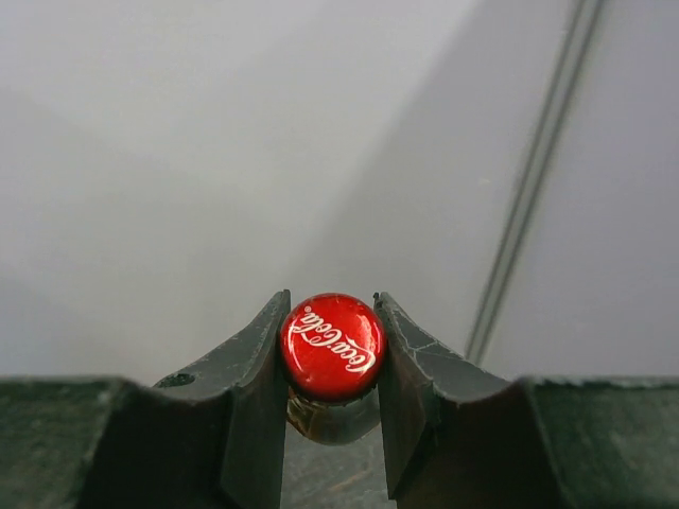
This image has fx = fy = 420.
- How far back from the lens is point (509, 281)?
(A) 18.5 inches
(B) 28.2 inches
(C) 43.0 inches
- (B) 28.2 inches
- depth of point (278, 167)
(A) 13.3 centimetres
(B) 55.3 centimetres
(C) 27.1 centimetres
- (B) 55.3 centimetres
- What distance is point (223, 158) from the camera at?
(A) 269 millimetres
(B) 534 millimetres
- (B) 534 millimetres
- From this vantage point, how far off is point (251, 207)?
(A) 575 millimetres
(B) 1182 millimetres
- (A) 575 millimetres
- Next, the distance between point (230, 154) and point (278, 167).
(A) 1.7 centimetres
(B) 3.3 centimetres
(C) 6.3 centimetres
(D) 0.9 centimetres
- (C) 6.3 centimetres
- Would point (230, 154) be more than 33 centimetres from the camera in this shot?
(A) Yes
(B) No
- (A) Yes
